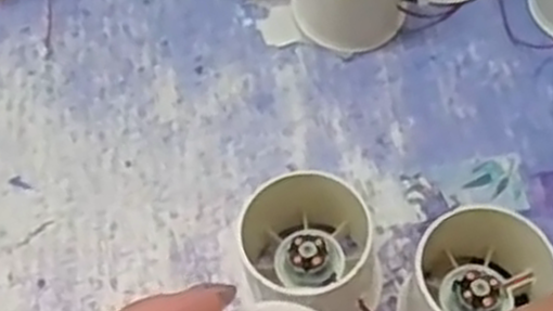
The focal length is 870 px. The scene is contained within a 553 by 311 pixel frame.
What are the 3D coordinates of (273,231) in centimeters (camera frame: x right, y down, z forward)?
(-0.1, 3.1, 36.2)

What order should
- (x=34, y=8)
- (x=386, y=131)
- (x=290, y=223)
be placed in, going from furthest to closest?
(x=34, y=8) > (x=386, y=131) > (x=290, y=223)

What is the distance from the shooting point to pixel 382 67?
0.420 meters

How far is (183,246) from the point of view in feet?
1.250

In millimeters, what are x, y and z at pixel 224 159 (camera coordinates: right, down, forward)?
(-24, 2, 401)

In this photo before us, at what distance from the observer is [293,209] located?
365 mm

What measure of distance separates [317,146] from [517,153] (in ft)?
0.295

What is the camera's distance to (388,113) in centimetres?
40.8

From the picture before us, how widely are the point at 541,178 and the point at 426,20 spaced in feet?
0.325

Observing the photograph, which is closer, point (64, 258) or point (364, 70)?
point (64, 258)

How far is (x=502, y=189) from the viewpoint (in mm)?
385

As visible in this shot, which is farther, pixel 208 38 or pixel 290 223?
pixel 208 38

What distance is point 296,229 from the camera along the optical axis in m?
0.363

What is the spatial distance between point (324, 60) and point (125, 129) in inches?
4.01

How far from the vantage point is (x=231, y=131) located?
1.340 feet

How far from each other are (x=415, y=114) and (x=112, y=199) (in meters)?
0.145

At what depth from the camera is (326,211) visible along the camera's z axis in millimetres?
369

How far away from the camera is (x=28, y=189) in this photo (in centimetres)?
40.0

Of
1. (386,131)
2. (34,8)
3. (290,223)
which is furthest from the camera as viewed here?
(34,8)

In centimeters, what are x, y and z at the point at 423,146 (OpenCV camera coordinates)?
(6.7, -0.4, 39.8)

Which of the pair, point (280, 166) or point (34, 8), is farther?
point (34, 8)

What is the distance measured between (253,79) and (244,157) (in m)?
0.043

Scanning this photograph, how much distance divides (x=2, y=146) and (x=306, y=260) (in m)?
0.164
